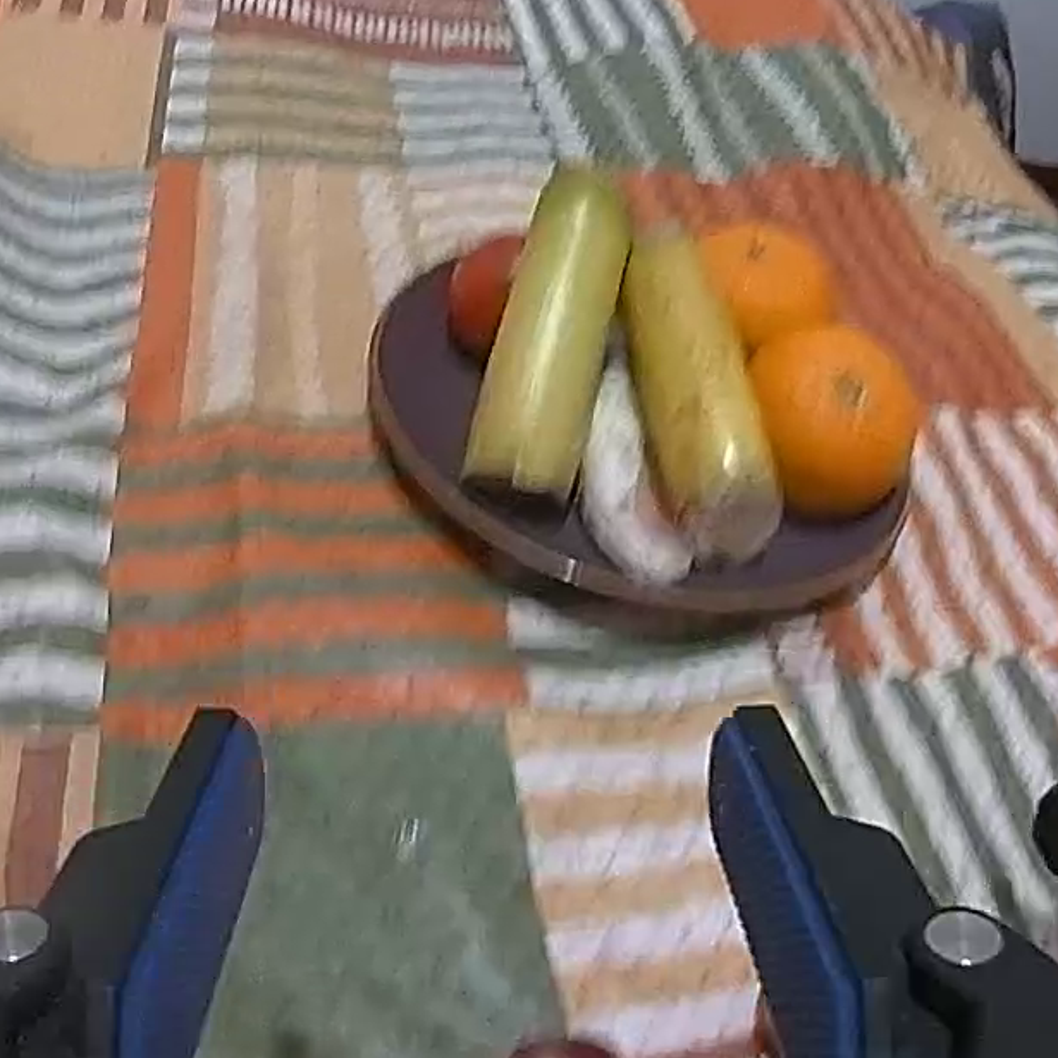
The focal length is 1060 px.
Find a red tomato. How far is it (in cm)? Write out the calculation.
Position in the image: (484, 274)
Edge pixels: (462, 348), (493, 237)
Size in the image = √((493 − 462)² + (348 − 237)²) = 115 px
Real size ≈ 4.0 cm
Depth = focal length × real size / size in the image = 1060 × 4.0 / 115 = 36.9 cm
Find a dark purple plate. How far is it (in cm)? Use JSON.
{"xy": [425, 391], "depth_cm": 35.3}
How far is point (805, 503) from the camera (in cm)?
33.8
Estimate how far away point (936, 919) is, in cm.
7.5
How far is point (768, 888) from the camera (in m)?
0.088
